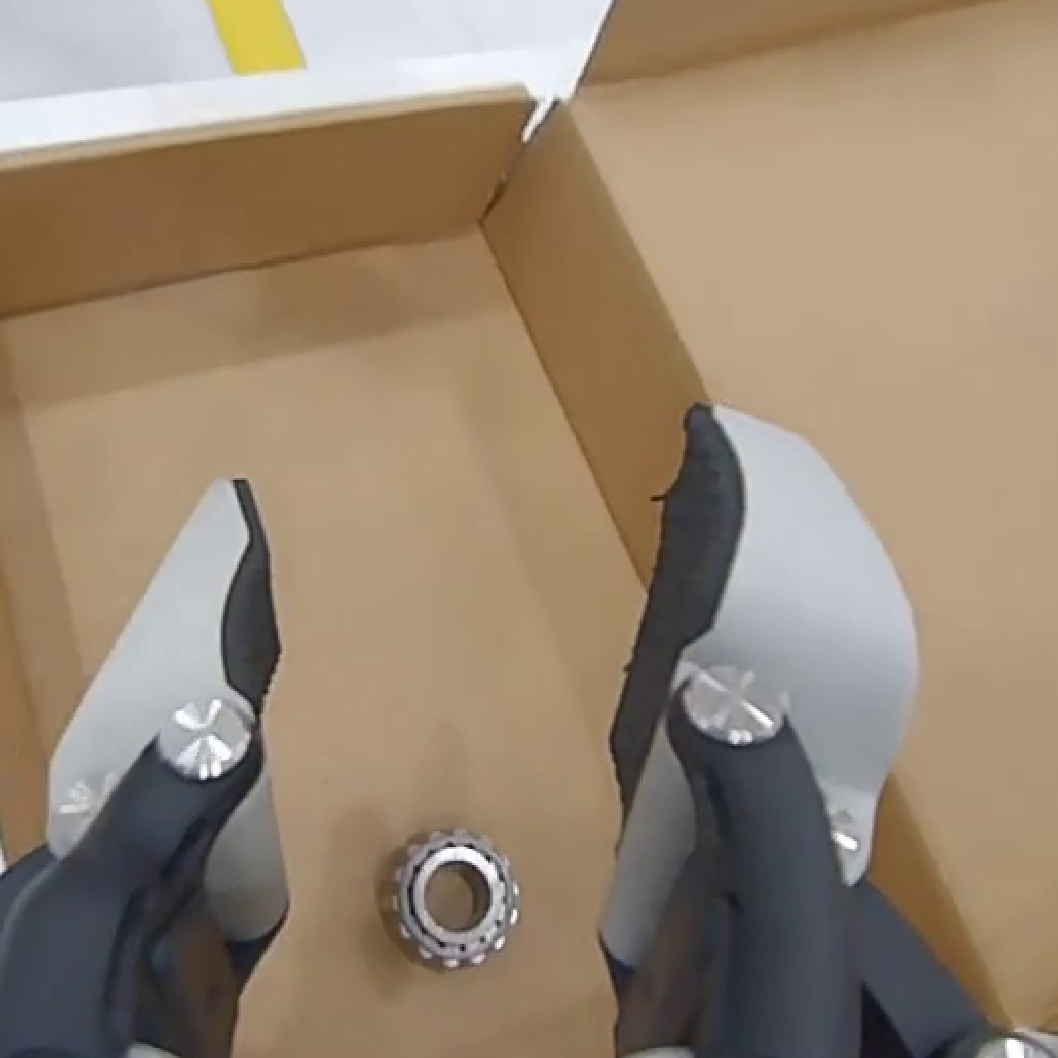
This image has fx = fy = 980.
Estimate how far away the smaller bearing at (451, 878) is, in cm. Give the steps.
Physical size ~ 3.6 cm
Opposite edges: (451, 829), (451, 967)
Apparent size = 967 - 829 = 138 px
Depth = focal length * physical size / apparent size = 980 * 3.6 / 138 = 25.6 cm
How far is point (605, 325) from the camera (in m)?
0.326
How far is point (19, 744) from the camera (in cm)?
25.1
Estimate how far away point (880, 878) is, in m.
0.258
